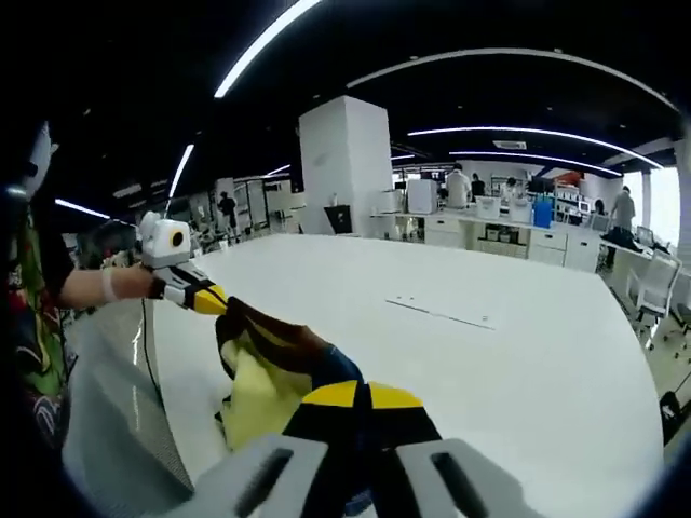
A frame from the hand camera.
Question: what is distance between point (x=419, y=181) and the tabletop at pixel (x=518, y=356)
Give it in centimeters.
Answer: Close to 237.9 cm.

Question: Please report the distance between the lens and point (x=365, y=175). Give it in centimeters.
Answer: I'd say 291.2 cm.

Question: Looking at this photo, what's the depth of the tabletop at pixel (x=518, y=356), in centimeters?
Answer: 32.3 cm, roughly.

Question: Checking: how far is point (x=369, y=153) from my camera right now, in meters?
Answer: Somewhere near 2.919 m.

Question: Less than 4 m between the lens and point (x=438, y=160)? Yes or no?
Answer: No.

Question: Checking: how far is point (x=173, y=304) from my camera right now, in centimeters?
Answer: Somewhere near 64.4 cm.

